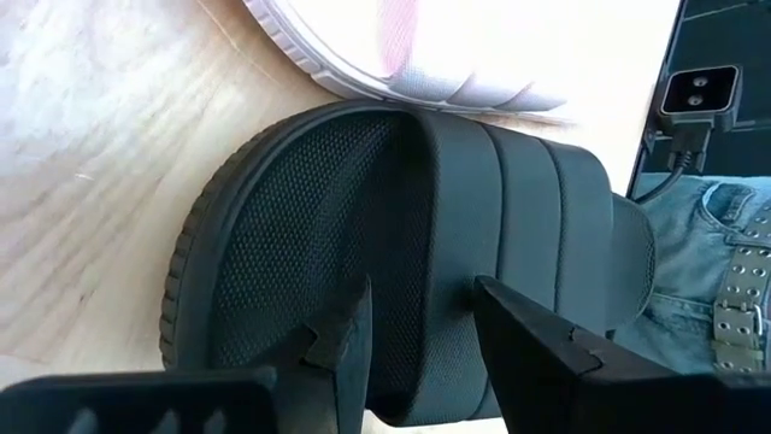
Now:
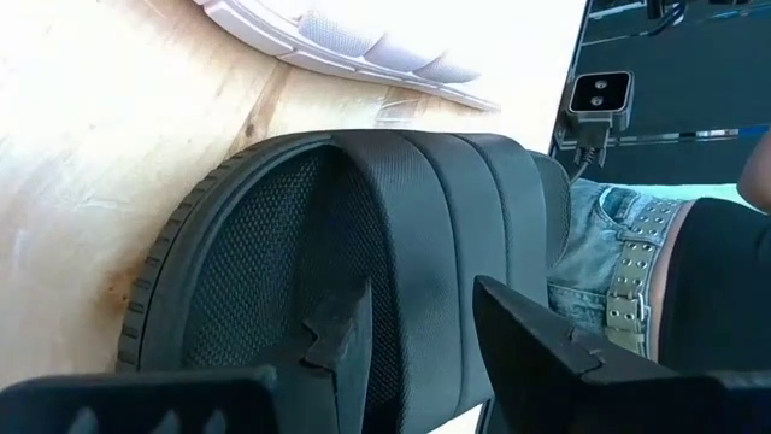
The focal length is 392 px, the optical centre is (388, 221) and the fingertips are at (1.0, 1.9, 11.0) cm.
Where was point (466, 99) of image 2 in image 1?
[545, 119]
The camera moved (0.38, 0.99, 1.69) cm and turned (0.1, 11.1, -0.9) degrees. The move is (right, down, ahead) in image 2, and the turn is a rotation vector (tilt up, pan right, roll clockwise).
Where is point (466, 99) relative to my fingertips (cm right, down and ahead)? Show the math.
Match in image 1: (545, 119)
Lens distortion: small
Corrected for the turn = (545, 119) rotated by (-0.1, -11.1, 0.9) degrees = (464, 127)
Parallax in y = 127 - 99 = 28 px
Pixels from centre = 127 - 221 = -94 px
Depth = (focal length * move down - pixels from centre * move ahead) / parallax = (392 * 0.99 - (-94) * 1.69) / 28 = (388.08 - (-158.86)) / 28 = 546.94 / 28 = 19.5 cm
Right of the camera = (x - centre x) * depth / focal length = (466 - 388) * 19.5 / 392 = 3.9 cm
Down from the camera = (y - centre y) * depth / focal length = (99 - 221) * 19.5 / 392 = -6.1 cm
Offset = (right, down, depth) - fingertips = (3.9, -6.1, 19.5) - (1.0, 1.9, 11.0) = (2.9, -8.0, 8.5) cm
Between the fingers? no
